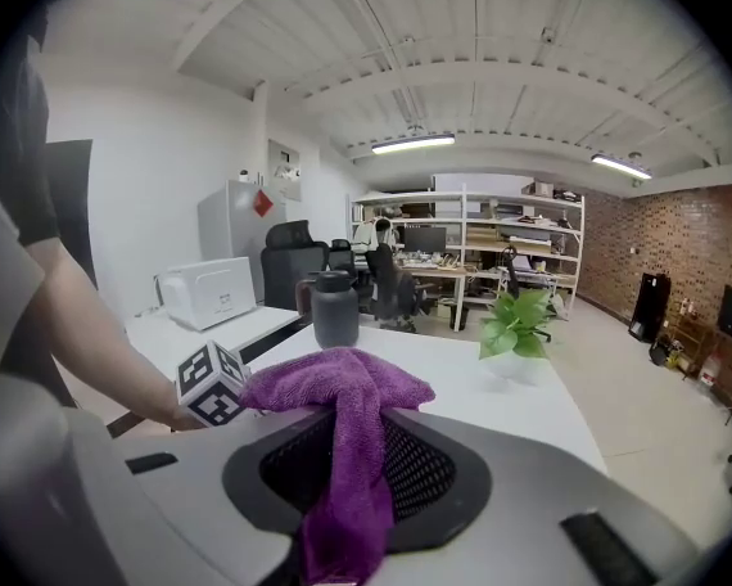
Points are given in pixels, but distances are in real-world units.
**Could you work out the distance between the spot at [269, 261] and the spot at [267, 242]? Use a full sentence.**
The estimated distance from the spot at [267, 242] to the spot at [269, 261] is 13 centimeters.

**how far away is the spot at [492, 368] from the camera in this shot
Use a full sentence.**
From the lens, the spot at [492, 368] is about 40 centimeters away.

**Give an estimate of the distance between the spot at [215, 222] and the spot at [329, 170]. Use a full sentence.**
The real-world distance between the spot at [215, 222] and the spot at [329, 170] is approximately 218 centimeters.

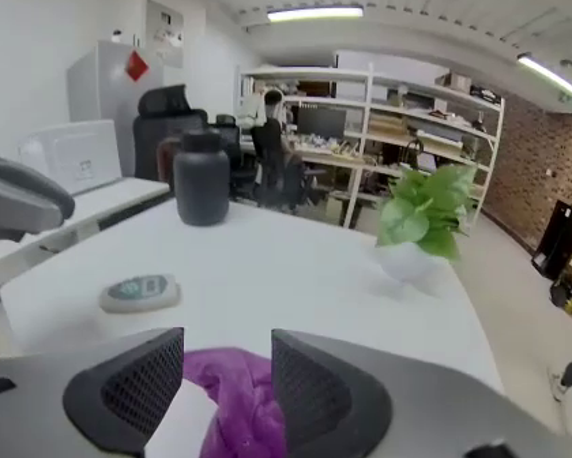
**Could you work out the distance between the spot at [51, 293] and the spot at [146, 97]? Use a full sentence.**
The estimated distance from the spot at [146, 97] to the spot at [51, 293] is 117 centimeters.

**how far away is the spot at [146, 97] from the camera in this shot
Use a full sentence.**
From the lens, the spot at [146, 97] is about 86 centimeters away.

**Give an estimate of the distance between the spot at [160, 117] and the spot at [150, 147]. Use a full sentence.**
The real-world distance between the spot at [160, 117] and the spot at [150, 147] is approximately 19 centimeters.

